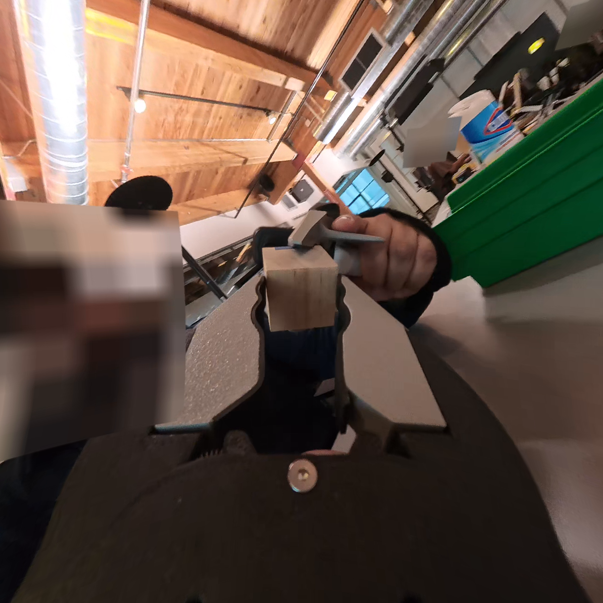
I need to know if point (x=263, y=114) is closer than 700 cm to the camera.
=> yes
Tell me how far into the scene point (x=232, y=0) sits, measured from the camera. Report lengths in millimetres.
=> about 2450 mm
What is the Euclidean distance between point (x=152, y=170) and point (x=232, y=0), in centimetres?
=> about 185.0 cm
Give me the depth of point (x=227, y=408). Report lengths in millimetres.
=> about 66 mm
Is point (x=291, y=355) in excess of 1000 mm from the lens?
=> no
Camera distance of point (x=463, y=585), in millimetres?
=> about 38 mm
